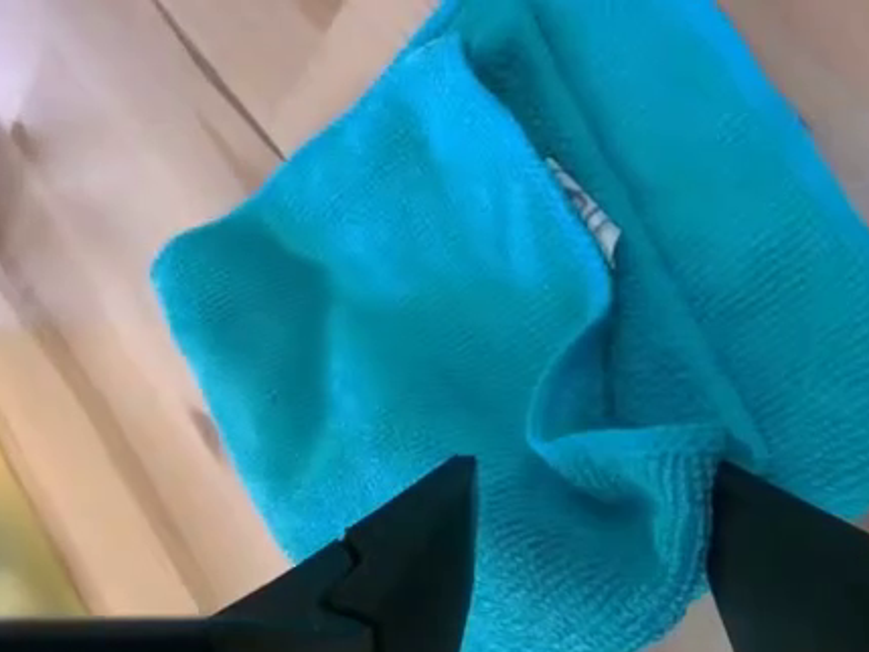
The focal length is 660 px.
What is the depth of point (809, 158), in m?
0.120
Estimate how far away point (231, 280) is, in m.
0.168
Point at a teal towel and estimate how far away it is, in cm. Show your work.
Position in the image: (685, 347)
Edge pixels: (283, 550), (815, 148)
Span in the image = √((815 − 283)² + (550 − 148)²) = 667 px
True span ≈ 14.0 cm
Depth = focal length × true span ÷ span in the image = 660 × 14.0 ÷ 667 = 13.9 cm
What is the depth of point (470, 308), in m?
0.147
